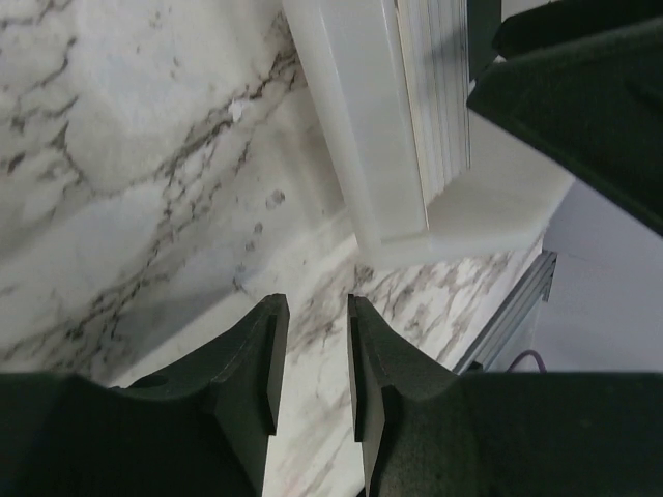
Input: Estimate how far from the lens the spot at pixel (88, 64) is. In inches, please. Roughly is fine. Answer in JSON.
Output: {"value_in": 4}
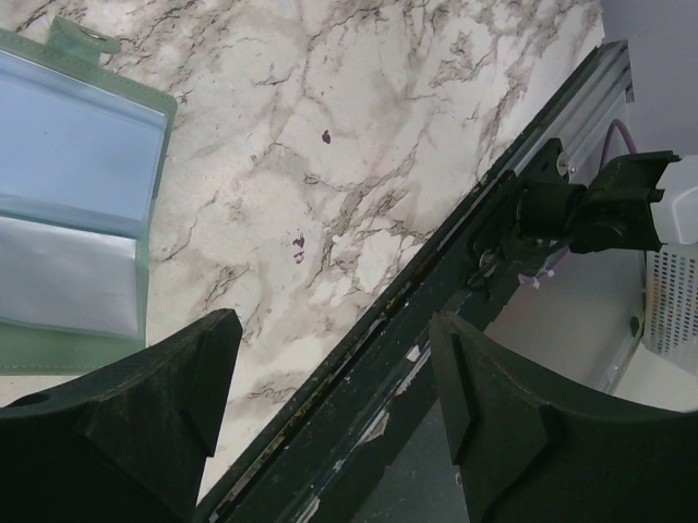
Input: Estimate how far from the lens the spot at pixel (665, 450) is. In inches, please. Roughly is fine. Answer in JSON.
Output: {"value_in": 2}
